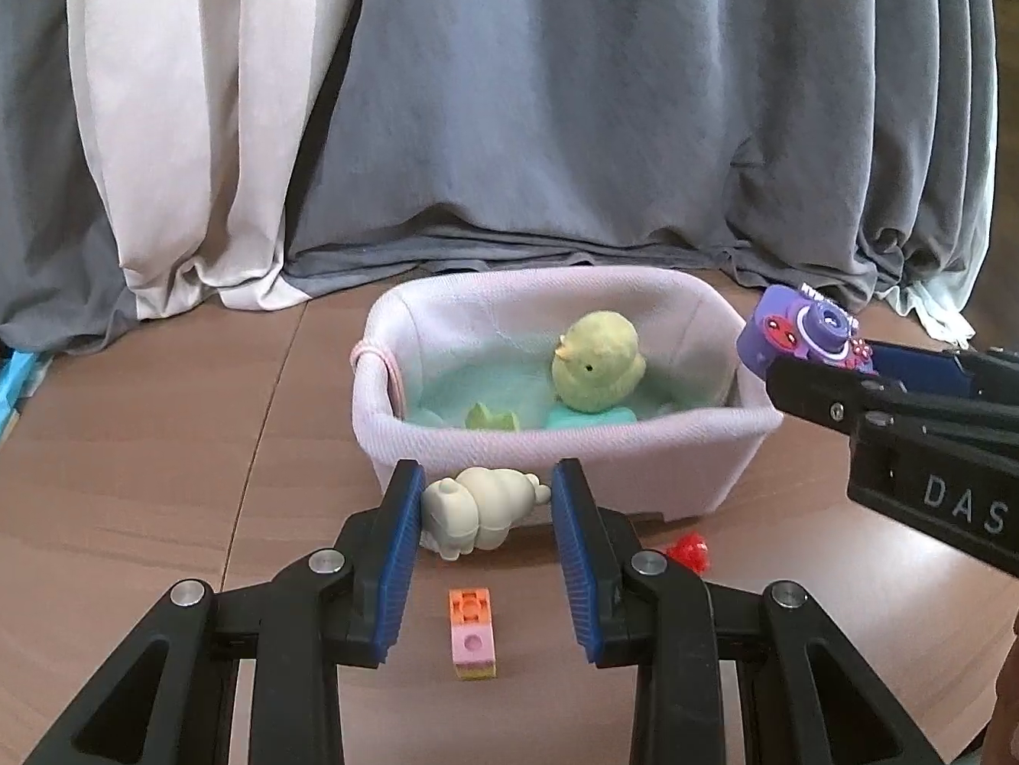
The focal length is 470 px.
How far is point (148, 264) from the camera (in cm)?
38.5
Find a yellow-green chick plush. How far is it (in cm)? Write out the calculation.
Location: (598, 362)
Edges: (552, 375), (638, 349)
Span in the image = sqrt((638 - 552)^2 + (375 - 349)^2) = 90 px
Real span ≈ 5.7 cm
Depth = focal length * real span / span in the image = 470 * 5.7 / 90 = 29.8 cm
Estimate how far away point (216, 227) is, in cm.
46.2
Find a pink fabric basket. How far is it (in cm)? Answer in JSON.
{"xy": [674, 467], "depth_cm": 22.1}
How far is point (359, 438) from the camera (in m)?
0.21
